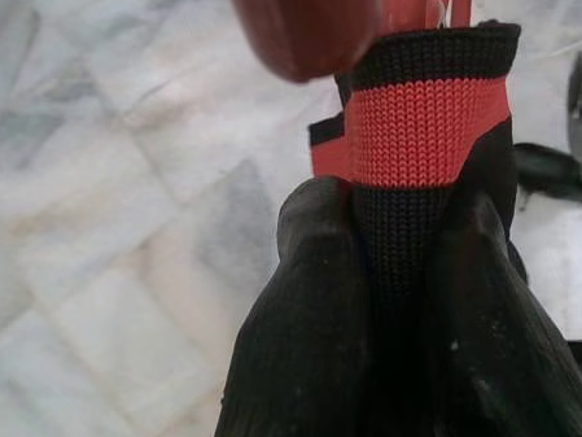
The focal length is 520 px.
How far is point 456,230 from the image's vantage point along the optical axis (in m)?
0.066

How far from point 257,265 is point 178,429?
0.845ft

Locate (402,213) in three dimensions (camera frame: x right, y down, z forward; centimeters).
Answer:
(1.5, -0.1, 6.8)

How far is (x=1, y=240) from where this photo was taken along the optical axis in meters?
0.900

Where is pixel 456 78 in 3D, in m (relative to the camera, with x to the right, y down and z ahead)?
(0.021, -0.018, 0.062)

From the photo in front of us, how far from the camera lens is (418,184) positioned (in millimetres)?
67

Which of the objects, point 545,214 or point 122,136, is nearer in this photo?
point 545,214

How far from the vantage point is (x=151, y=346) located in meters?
0.811

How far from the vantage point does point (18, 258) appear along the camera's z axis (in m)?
0.887

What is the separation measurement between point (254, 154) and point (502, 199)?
0.764 meters

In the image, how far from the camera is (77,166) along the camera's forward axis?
0.894 metres

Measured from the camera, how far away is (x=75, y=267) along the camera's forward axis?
0.861m

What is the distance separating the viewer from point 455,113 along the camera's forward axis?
6.4 cm

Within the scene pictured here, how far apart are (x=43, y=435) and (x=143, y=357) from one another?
0.185m

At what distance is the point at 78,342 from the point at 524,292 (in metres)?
0.870

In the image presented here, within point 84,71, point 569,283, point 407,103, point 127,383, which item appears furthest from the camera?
point 84,71

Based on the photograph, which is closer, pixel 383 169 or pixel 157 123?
pixel 383 169

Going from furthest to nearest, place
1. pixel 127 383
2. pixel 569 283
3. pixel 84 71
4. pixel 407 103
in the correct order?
pixel 84 71, pixel 127 383, pixel 569 283, pixel 407 103

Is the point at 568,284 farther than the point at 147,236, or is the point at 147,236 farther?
the point at 147,236

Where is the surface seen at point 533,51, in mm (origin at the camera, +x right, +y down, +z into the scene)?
(382, -263, 767)

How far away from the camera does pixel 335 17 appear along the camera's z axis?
0.228 feet

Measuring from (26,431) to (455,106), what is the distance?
0.931 metres

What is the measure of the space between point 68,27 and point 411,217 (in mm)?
1031
